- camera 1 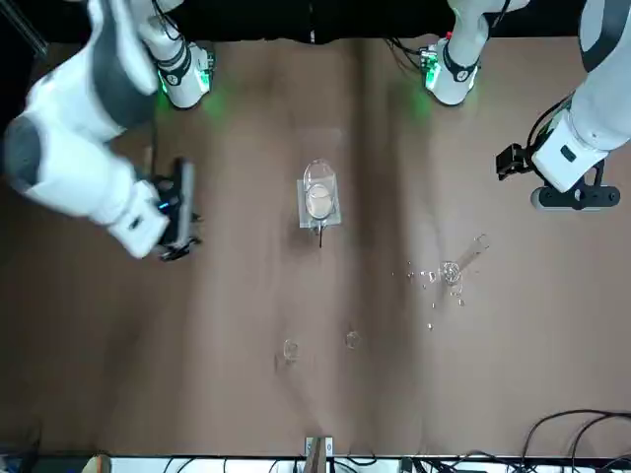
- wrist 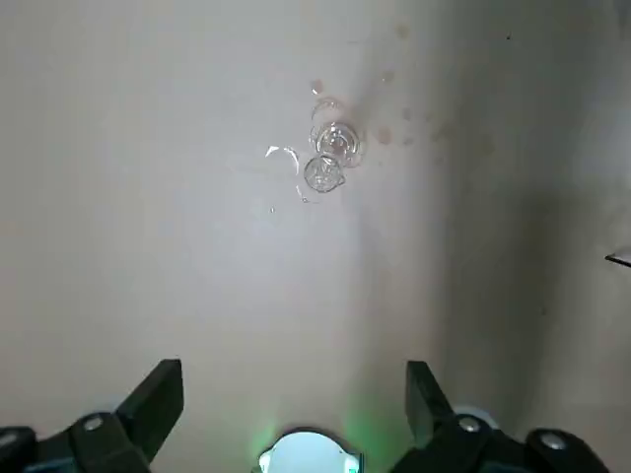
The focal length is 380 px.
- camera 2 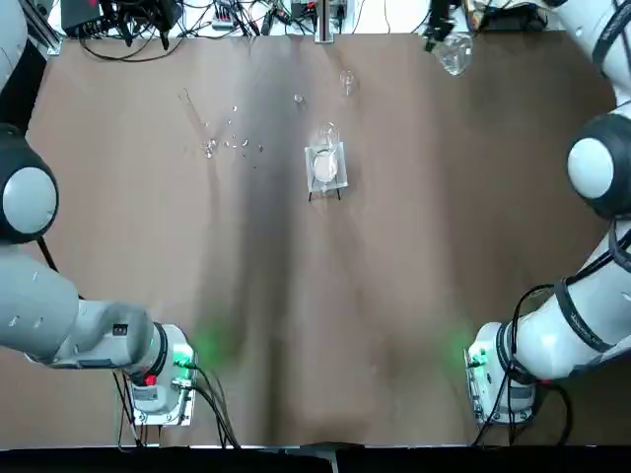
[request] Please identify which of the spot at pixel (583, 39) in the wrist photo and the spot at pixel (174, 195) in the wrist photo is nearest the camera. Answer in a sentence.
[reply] The nearer one is the spot at pixel (583, 39) in the wrist photo.
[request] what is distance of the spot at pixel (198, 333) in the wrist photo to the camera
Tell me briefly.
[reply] Close to 0.659 metres.
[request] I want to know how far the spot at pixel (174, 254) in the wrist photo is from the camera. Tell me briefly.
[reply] Looks like 0.612 metres.
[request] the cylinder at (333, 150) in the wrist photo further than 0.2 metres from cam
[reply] yep
